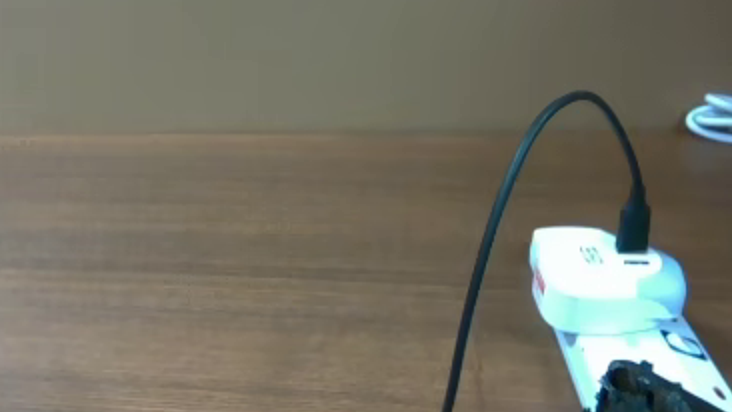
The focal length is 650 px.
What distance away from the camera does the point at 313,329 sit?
0.388 meters

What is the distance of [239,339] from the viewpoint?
379mm

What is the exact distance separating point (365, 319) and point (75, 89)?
0.400m

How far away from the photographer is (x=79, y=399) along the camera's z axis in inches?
13.18

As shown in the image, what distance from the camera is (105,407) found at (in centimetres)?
33.0

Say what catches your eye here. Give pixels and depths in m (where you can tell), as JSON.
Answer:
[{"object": "socket", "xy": [613, 285], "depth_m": 0.345}, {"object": "cable", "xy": [465, 335]}]

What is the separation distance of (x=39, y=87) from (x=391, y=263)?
0.407 m

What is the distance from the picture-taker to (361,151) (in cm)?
60.1

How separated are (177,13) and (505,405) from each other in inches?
17.12

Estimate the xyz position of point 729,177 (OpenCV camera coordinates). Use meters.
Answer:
(0.293, -0.025, 0.566)

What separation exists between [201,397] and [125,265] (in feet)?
0.461

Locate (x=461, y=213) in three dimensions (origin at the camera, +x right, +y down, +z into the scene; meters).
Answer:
(0.070, 0.004, 0.507)

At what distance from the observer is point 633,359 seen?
1.124ft

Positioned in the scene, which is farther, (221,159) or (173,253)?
(221,159)

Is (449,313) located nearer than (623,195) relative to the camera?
Yes

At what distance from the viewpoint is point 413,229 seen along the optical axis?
48.9 centimetres

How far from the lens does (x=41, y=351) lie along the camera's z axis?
1.195 ft
